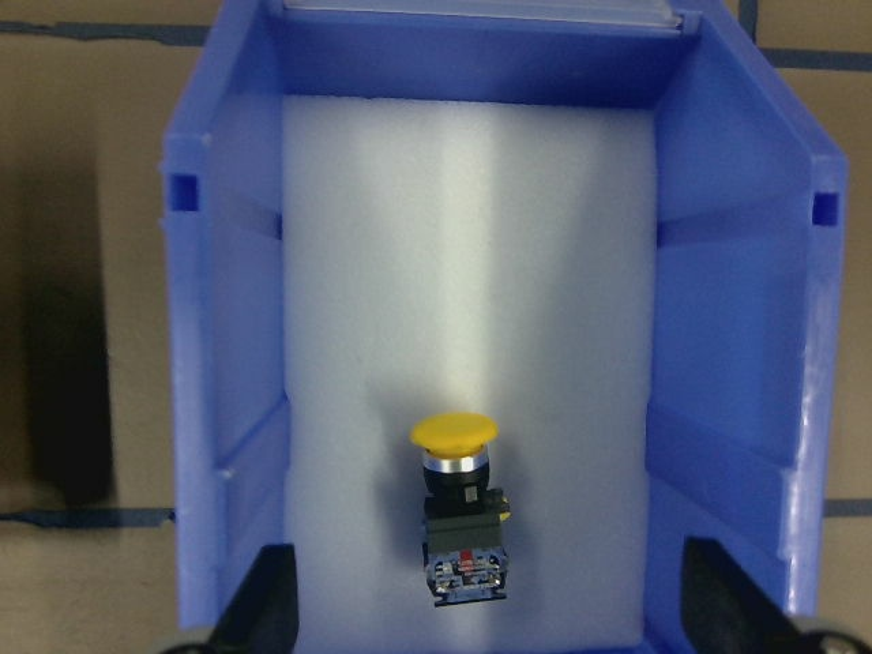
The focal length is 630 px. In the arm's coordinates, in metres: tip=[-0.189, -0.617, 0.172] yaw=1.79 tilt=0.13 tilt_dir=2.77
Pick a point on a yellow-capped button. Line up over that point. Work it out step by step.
Yellow-capped button: at (446, 435)
Spot straight below the gripper: (448, 460)
Error right in the image ≈ 0.000 m
Error up in the image ≈ 0.009 m
Image right, in the arm's axes = (cos(yaw), sin(yaw)) = (cos(1.79), sin(1.79)) = (-0.217, 0.976)
Image up, in the arm's axes = (-sin(yaw), cos(yaw)) = (-0.976, -0.217)
Move = error right × image right + error up × image up = 0.000 × (-0.217, 0.976) + 0.009 × (-0.976, -0.217) = (-0.009, -0.002) m
New position = tip + move = (-0.189, -0.617) + (-0.009, -0.002) = (-0.198, -0.619) m
Distance to move = √((-0.009)² + (-0.002)²) = 0.009 m
Lined up before the move (within 0.02 m)? 0.009 < 0.02, so yes
